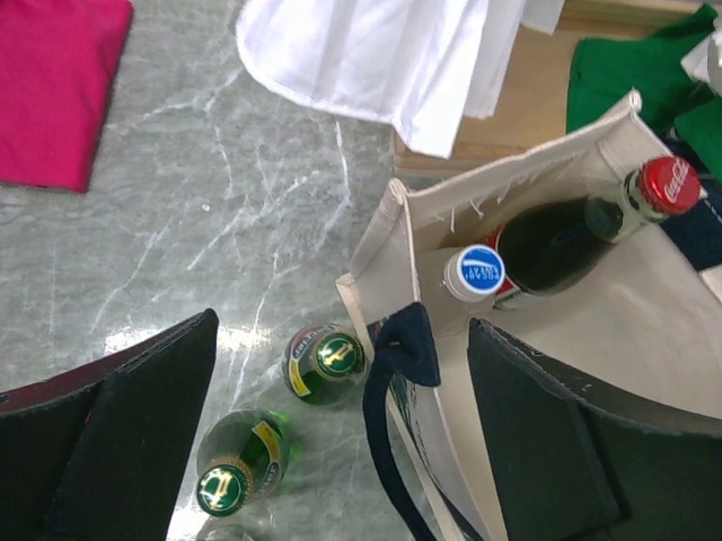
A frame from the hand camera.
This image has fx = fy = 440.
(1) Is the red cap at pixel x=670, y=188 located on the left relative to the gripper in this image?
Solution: No
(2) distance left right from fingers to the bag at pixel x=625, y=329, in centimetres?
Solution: 19.8 to the right
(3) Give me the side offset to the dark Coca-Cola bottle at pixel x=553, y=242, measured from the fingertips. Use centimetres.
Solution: 11.9 to the right
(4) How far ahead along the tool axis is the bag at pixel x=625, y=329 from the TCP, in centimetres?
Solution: 9.2
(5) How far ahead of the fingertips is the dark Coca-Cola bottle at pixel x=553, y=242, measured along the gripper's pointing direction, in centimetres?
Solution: 9.9
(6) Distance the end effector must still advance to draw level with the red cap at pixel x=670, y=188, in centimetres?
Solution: 7.3
